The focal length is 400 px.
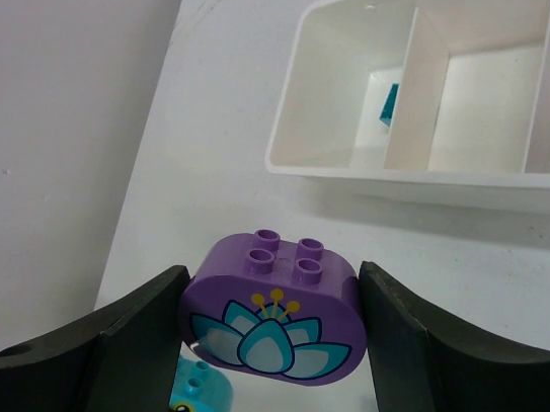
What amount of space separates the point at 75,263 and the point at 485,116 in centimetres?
69.9

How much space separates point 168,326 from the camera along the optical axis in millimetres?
121

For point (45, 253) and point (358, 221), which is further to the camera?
point (45, 253)

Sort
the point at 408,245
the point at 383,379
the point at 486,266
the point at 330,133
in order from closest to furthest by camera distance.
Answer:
the point at 383,379
the point at 486,266
the point at 408,245
the point at 330,133

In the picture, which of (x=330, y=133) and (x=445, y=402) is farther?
(x=330, y=133)

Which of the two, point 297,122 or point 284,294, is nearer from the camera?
point 284,294

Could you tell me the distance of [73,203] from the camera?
71.6 centimetres

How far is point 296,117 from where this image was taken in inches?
12.81

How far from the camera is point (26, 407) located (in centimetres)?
5.8

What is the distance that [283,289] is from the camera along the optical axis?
11.6cm

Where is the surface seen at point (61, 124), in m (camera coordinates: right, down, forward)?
(-0.361, -0.138, 0.689)

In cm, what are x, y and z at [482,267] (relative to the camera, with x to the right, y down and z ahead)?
(14.5, 4.3, 27.2)

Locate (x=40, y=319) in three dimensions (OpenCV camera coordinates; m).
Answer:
(-0.410, 0.198, 0.699)

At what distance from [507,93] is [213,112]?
0.39 m

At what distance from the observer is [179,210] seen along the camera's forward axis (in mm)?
568

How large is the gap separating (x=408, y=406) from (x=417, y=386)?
1.0cm

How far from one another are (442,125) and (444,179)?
0.404ft

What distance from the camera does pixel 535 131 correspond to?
21.3cm

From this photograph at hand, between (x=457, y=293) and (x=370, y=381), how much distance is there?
9.9 cm

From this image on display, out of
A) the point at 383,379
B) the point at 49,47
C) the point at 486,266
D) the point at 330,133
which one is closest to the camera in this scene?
the point at 383,379

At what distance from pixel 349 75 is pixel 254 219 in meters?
0.18

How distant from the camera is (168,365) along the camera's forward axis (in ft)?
0.40

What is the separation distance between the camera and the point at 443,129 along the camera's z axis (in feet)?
1.02
